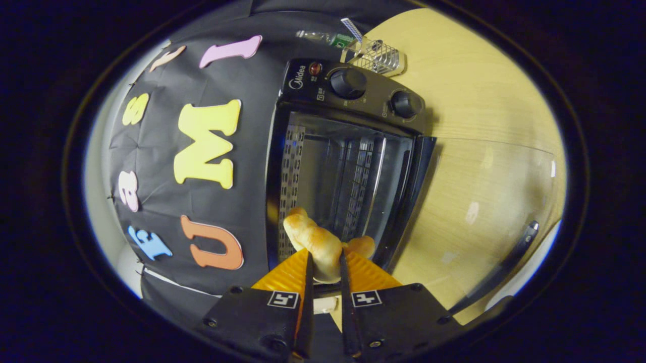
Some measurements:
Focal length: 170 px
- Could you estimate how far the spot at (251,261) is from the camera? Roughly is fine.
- 58 centimeters
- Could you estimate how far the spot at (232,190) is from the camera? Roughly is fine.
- 53 centimeters
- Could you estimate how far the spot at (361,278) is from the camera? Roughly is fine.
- 8 centimeters
